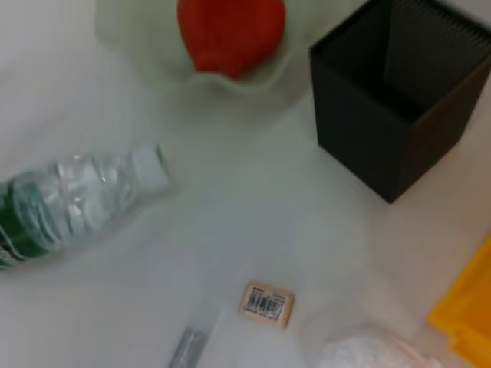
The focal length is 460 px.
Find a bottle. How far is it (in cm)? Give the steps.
Location: (57, 206)
Edges: (65, 159), (90, 239)
Apparent size = √((90 - 65)² + (239 - 159)²) = 84 px
Physical size ≈ 6.2 cm
Distance = focal length × physical size / apparent size = 460 × 6.2 / 84 = 34.0 cm
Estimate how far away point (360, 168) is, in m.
0.312
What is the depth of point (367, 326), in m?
0.288
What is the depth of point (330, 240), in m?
0.314
